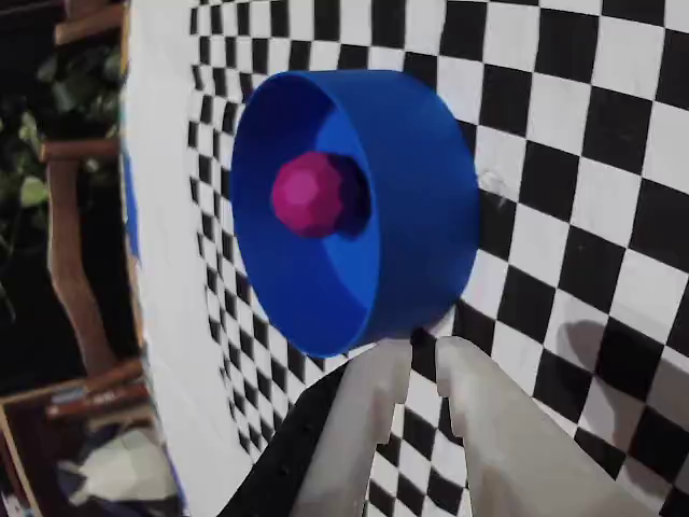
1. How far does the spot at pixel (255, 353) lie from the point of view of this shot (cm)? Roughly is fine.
~36 centimeters
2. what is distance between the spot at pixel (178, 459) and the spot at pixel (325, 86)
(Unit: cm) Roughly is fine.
~65 centimeters
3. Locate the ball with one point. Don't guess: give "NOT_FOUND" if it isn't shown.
(311, 195)
